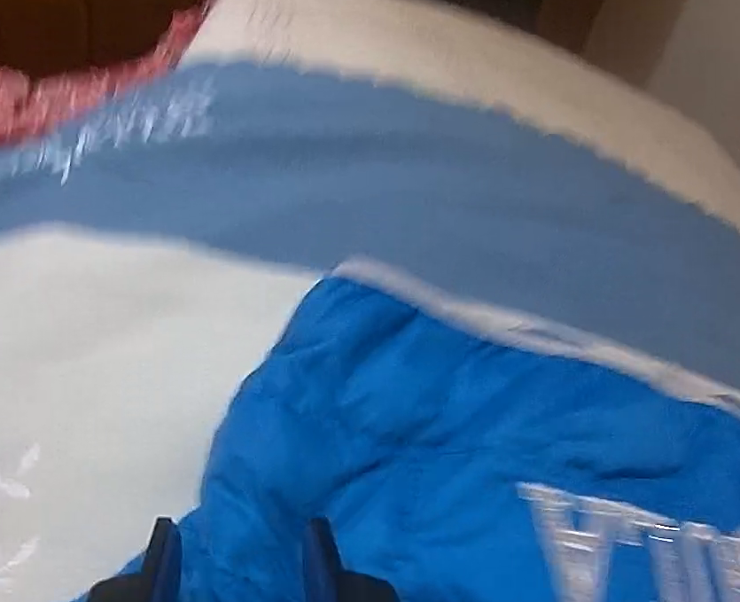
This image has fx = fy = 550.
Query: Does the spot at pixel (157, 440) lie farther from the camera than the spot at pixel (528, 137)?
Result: No.
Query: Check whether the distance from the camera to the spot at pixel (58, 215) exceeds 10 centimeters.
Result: Yes.
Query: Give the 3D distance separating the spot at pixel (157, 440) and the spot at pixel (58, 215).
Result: 14.4 centimeters.
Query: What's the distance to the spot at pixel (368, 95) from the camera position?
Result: 44.8 centimeters.
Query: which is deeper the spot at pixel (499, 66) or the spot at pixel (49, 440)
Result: The spot at pixel (499, 66).
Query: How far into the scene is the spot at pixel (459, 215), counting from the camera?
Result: 34.6 centimeters.
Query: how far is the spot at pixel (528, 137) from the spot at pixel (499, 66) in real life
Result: 22.1 centimeters.
